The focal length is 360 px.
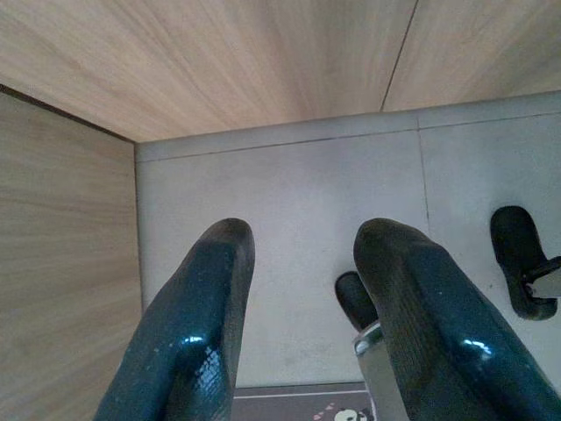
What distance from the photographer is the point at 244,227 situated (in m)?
0.09

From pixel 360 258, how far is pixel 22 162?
1.542ft

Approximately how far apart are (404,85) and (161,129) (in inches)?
15.65

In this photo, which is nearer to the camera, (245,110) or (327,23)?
(327,23)

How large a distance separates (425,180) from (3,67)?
607 millimetres

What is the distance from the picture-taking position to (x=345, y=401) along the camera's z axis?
0.62 meters

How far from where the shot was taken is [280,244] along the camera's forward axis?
662mm

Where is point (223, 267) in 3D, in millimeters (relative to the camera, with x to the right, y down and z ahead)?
(-11, 11, 66)

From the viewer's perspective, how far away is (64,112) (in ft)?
1.63

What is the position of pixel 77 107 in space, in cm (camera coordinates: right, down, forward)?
(-27.1, -13.4, 46.4)

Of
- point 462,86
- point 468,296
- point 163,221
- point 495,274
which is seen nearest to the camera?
point 468,296

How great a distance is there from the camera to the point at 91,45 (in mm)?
321

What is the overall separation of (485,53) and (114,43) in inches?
15.92

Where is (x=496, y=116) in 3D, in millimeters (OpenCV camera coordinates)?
(374, -163, 617)

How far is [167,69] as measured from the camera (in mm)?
384

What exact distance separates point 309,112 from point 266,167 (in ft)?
0.45

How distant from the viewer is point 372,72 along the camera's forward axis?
448mm

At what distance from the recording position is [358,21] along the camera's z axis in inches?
12.90

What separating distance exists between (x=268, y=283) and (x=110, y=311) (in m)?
0.27

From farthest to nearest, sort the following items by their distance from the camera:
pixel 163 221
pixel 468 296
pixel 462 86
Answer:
1. pixel 163 221
2. pixel 462 86
3. pixel 468 296

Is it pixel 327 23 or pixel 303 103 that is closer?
pixel 327 23

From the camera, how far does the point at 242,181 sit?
677 millimetres

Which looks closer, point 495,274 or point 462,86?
point 462,86
